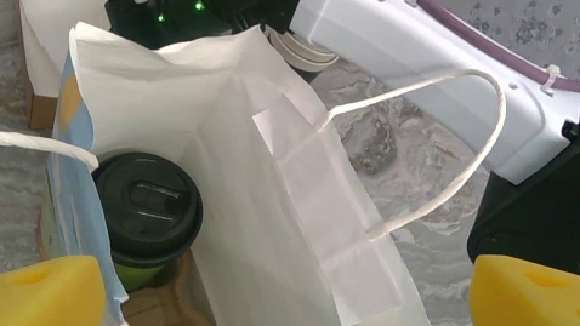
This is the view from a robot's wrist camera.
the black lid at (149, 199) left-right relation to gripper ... Left.
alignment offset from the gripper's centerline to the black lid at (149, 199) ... 4 inches to the left, 5 inches down.
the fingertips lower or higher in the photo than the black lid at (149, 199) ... Lower.
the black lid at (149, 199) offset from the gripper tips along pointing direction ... 8 inches.
